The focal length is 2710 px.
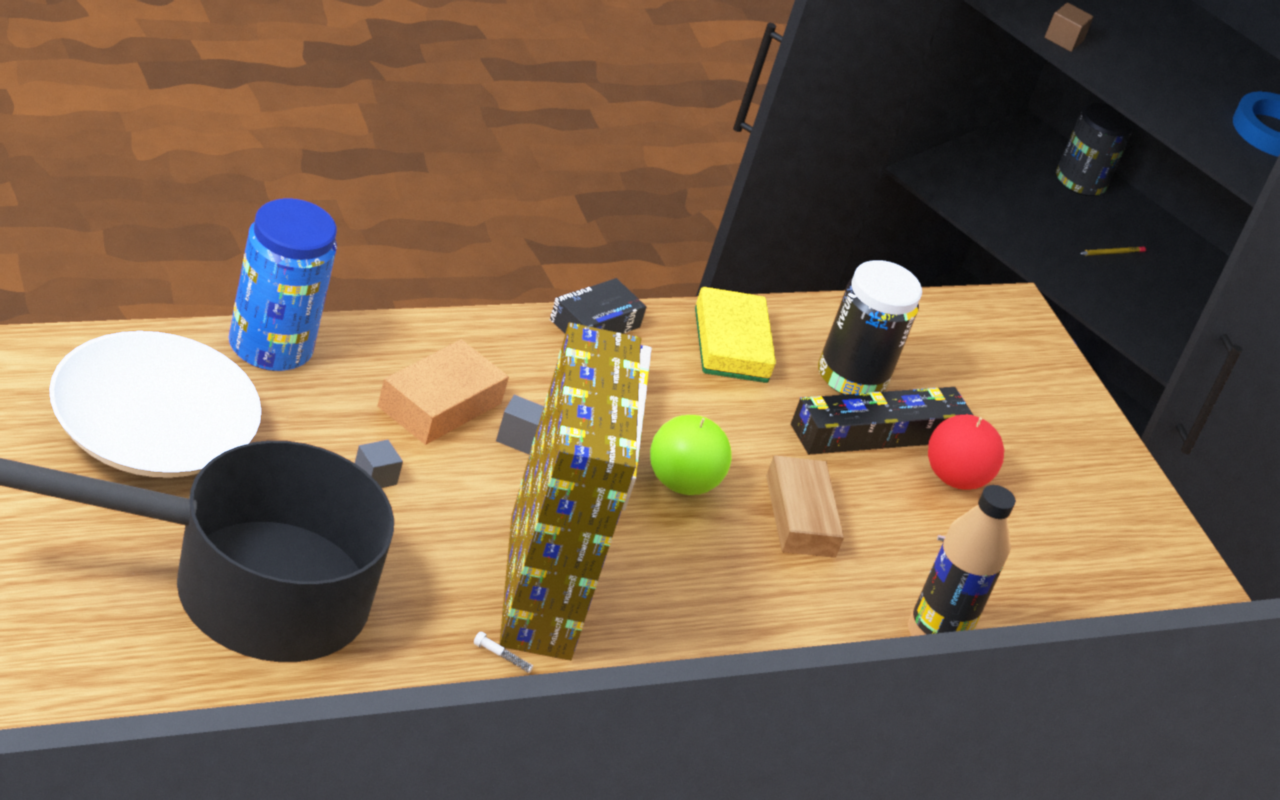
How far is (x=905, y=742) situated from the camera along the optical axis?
2.059 m

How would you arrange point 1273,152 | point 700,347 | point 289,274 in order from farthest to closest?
point 1273,152 → point 700,347 → point 289,274

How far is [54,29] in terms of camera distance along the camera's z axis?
393.8 centimetres

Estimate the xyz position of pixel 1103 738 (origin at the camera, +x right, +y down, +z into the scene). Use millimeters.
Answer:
(368, 269, 2154)

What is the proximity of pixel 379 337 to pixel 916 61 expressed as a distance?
1188 mm

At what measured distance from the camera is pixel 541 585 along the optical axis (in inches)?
89.03

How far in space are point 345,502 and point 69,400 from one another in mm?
271

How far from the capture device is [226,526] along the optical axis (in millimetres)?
2331

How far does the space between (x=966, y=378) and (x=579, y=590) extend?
0.655m

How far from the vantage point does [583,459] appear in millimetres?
2171

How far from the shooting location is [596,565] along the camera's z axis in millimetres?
2245

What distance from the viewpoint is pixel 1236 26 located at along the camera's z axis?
3576 millimetres

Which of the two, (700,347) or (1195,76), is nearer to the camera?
(700,347)

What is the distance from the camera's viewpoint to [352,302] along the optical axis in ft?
11.925

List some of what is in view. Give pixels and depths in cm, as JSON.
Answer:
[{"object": "box", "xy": [442, 391], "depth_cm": 248.9}, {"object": "bowl", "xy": [153, 402], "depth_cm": 242.8}]

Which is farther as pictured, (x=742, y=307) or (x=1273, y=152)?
(x=1273, y=152)

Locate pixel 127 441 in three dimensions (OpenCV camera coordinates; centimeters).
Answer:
(-45.0, 3.6, 238.1)

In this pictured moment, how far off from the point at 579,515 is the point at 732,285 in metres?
1.231
